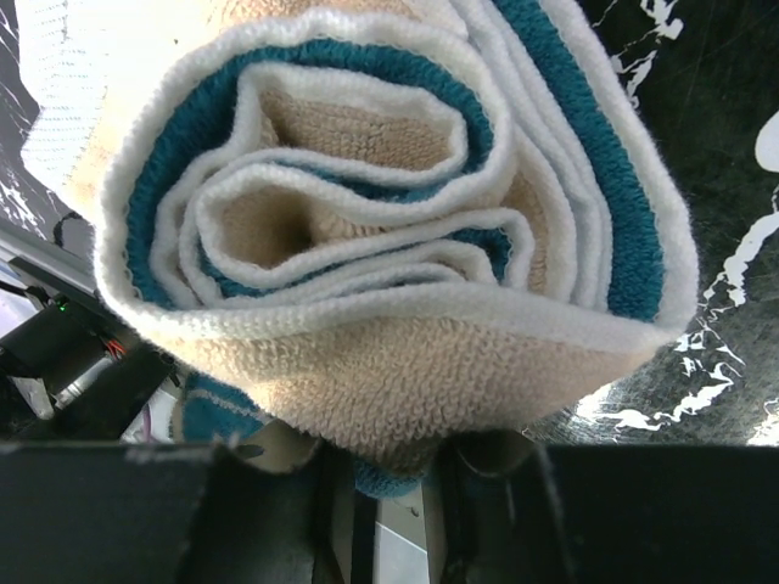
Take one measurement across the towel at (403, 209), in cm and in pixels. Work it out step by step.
Physical size ≈ 8.5 cm
Opposite edges: (147, 338), (626, 98)
Size in pixels = √((626 − 147)² + (338 − 98)²) = 536 px
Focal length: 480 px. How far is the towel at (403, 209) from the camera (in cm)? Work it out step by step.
Distance = focal length × physical size ÷ size in pixels = 480 × 8.5 ÷ 536 = 7.6 cm
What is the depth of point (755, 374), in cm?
12.2
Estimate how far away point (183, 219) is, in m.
0.072
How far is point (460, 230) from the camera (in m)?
0.074
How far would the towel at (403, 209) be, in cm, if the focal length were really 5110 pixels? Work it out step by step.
Distance = focal length × physical size ÷ size in pixels = 5110 × 8.5 ÷ 536 = 81.0 cm
